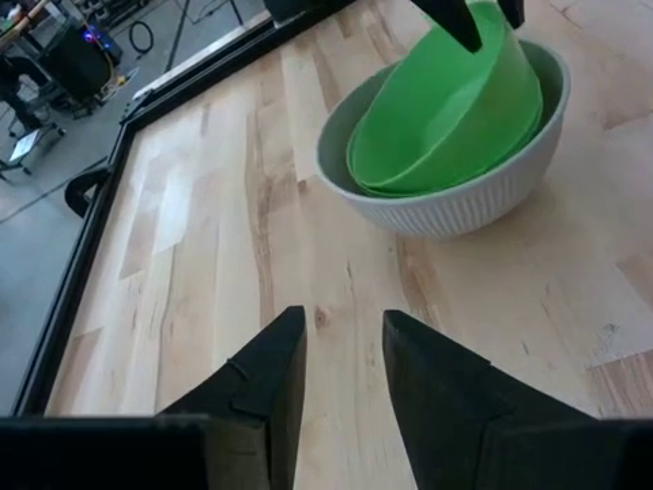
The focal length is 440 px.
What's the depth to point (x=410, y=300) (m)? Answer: I'd say 0.287 m.
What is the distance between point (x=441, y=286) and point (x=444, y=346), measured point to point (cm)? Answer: Straight line: 20.6 cm.
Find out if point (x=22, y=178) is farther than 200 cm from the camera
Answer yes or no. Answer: yes
